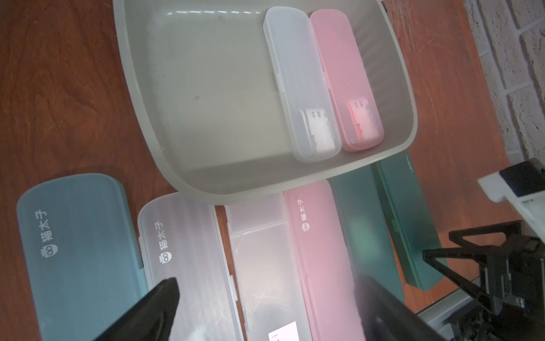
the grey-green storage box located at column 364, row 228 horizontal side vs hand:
right
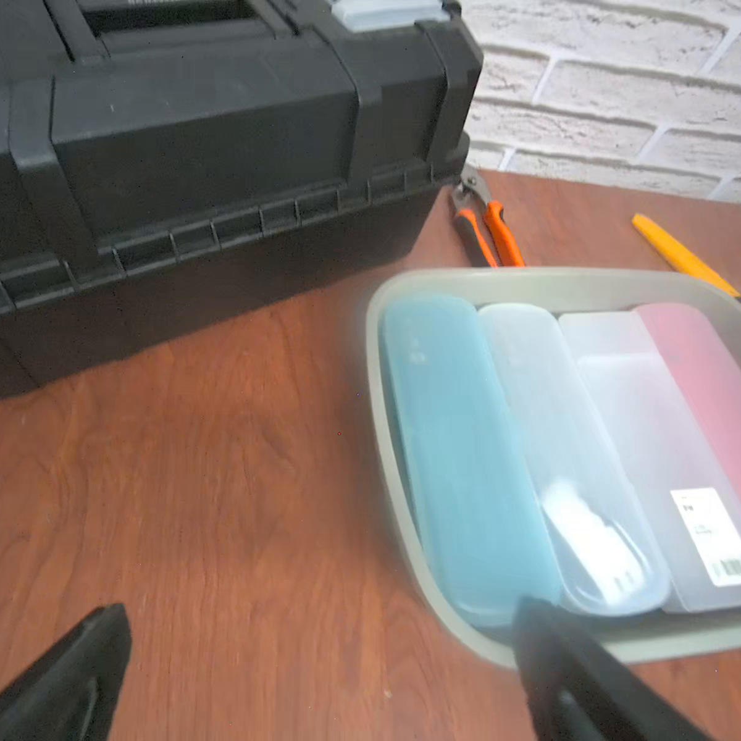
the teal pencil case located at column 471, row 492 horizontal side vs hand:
right
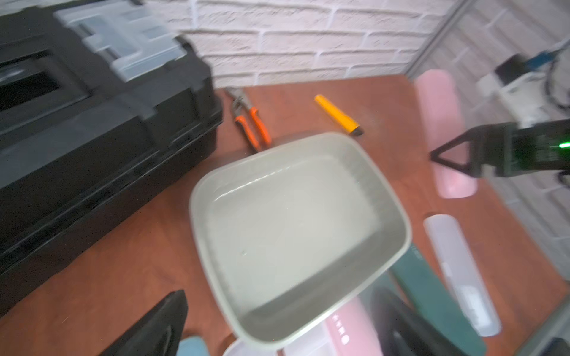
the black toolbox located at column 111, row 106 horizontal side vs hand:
left
